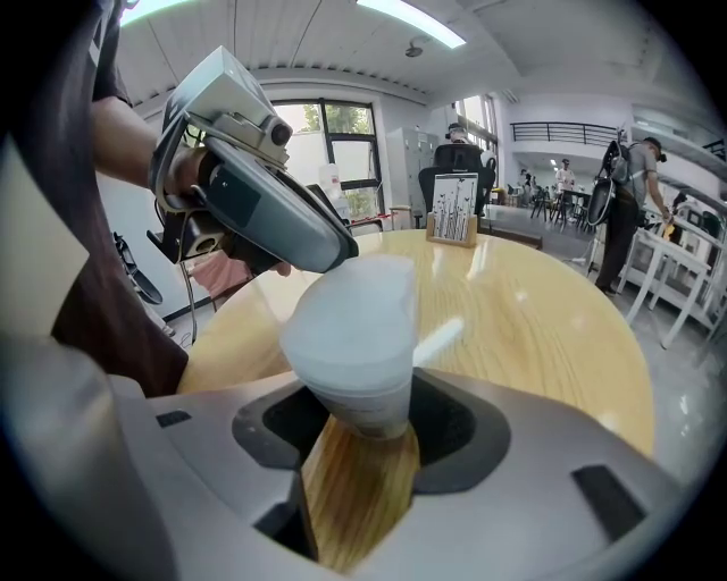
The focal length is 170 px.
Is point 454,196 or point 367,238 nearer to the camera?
point 454,196

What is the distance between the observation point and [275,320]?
192mm

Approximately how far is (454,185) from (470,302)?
0.865ft

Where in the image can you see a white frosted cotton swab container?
[354,339]

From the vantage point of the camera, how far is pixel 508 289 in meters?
0.183

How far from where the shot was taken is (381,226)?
139.2 cm

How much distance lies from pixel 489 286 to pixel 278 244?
0.776 ft

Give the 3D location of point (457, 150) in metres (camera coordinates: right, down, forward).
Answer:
(0.542, -0.826, 0.807)

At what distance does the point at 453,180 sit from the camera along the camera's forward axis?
0.299 meters

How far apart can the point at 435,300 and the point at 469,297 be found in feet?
0.137

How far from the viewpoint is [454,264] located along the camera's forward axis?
10.20 inches

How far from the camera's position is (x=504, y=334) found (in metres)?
0.131

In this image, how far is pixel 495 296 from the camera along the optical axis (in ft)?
0.582

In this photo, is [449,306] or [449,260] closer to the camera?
[449,306]

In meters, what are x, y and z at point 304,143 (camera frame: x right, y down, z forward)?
(-1.005, -2.277, 2.169)

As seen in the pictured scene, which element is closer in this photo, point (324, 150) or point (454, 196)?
point (454, 196)

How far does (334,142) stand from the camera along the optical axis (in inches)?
93.04

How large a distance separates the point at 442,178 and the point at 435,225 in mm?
103
